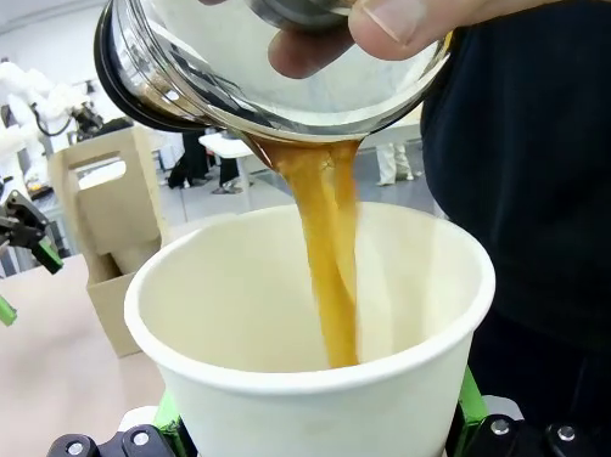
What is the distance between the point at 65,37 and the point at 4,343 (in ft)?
20.045

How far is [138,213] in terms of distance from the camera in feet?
1.628

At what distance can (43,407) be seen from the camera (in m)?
0.368

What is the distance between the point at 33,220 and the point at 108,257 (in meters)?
0.121

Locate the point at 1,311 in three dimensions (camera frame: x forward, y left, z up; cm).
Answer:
(35.0, 29.0, -7.6)

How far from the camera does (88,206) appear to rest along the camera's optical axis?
0.470 meters

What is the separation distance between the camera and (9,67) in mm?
1663

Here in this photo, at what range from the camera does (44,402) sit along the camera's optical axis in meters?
0.377

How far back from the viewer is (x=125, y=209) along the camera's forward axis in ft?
1.604

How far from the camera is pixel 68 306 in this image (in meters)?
0.573

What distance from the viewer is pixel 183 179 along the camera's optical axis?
4.984 metres

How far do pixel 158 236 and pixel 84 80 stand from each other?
234.91 inches

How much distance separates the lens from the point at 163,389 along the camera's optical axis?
1.273ft

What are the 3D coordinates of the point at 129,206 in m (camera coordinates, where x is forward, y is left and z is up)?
(0.489, 0.204, 0.028)

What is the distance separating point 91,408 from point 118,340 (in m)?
0.091

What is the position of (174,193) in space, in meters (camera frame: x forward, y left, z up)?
(4.733, 1.433, 0.389)

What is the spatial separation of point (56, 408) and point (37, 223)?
203 millimetres

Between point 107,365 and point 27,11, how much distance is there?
600.0cm
